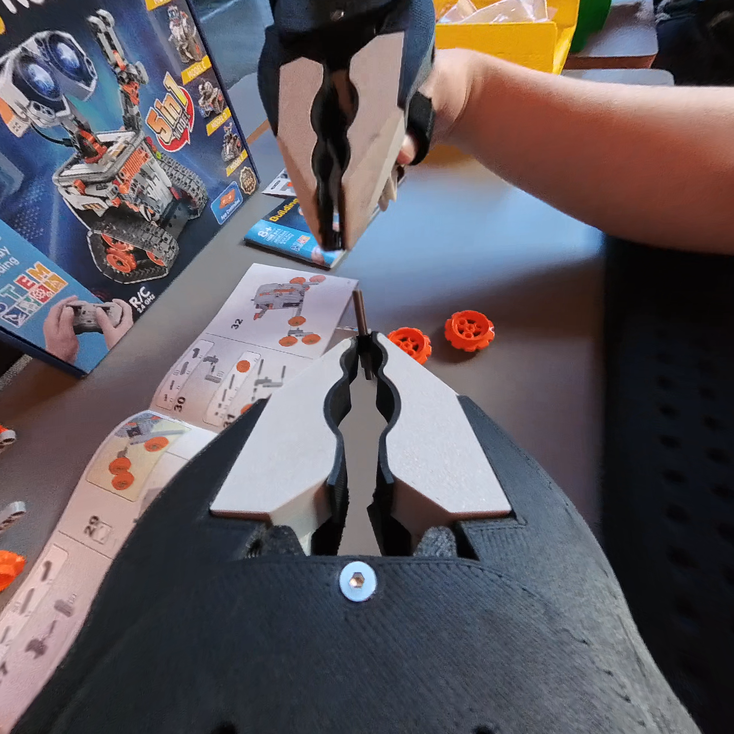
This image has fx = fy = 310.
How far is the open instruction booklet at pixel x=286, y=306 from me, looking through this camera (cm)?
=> 30.6 cm
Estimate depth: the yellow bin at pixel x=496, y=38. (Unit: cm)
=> 35.5 cm
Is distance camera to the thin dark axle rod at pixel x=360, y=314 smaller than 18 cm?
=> yes
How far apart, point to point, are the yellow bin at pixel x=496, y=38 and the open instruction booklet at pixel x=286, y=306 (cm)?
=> 39.7 cm
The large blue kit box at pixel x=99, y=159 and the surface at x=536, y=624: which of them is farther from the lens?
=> the large blue kit box at pixel x=99, y=159
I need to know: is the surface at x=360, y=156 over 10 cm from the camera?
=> yes
